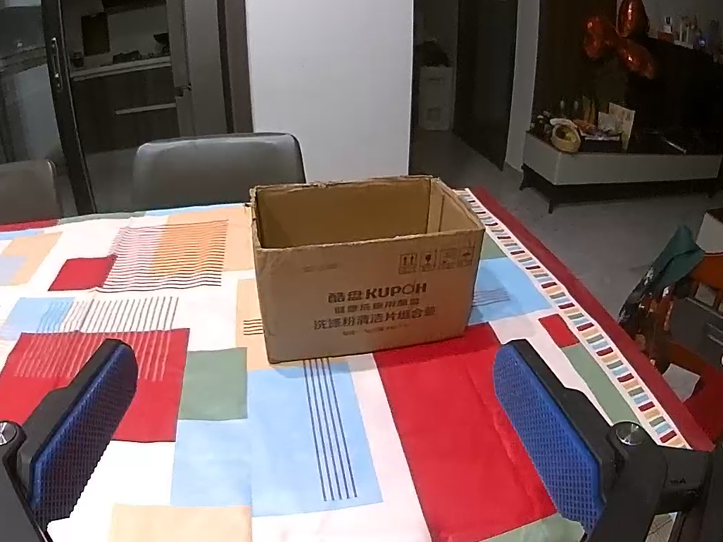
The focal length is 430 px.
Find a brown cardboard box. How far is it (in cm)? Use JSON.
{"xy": [373, 263], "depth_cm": 41.2}
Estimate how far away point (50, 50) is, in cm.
136.2
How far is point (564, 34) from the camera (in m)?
2.18
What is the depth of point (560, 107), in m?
2.38
